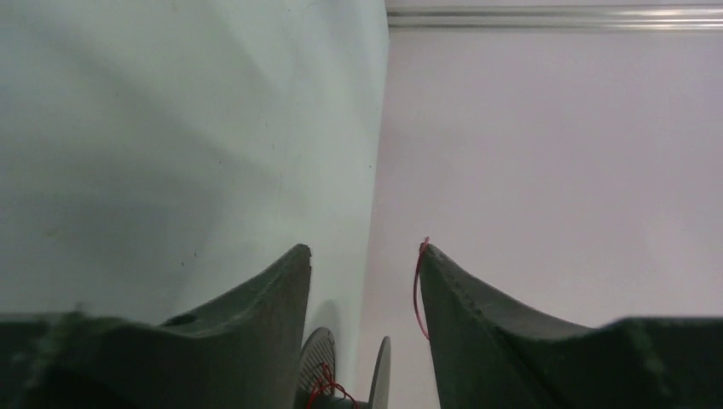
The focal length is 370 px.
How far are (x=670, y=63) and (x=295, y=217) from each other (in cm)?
71.4

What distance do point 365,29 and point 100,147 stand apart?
407 millimetres

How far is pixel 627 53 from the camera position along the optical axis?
63.0 cm

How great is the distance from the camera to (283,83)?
226 mm

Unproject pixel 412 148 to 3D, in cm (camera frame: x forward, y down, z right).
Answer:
(65.3, -10.2, 8.5)

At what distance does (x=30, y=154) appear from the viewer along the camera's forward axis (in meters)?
0.09

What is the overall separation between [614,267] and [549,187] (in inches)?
6.26

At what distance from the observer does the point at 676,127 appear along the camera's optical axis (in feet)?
1.96

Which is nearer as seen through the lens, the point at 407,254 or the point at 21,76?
the point at 21,76

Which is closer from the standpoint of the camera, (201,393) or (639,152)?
(201,393)

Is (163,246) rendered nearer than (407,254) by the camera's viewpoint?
Yes

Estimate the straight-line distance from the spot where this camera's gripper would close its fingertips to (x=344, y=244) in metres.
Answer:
0.29

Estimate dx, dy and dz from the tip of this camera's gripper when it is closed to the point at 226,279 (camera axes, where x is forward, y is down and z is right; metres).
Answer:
(0.027, 0.019, -0.066)

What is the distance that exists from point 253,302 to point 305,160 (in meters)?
0.20

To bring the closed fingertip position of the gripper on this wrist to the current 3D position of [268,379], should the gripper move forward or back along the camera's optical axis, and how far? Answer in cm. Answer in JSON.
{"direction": "back", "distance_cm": 6.9}

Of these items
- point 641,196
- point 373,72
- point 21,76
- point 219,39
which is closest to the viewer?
point 21,76

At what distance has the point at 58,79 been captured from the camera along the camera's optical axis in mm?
90

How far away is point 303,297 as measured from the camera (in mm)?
124

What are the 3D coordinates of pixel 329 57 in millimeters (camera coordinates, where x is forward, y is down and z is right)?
(315, -128, -30)

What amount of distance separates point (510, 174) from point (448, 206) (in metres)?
0.12

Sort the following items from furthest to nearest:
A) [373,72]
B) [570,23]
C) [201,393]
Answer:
[570,23]
[373,72]
[201,393]

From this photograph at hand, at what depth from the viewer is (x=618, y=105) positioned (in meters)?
0.62

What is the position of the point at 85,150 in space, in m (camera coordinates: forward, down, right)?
(0.099, -0.015, -0.076)

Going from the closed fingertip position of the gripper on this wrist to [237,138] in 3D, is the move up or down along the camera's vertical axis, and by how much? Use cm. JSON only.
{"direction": "up", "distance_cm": 5.0}

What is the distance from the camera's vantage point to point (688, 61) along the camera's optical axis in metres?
0.61

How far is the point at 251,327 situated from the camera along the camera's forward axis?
6.9 centimetres

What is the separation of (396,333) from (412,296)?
0.07 metres
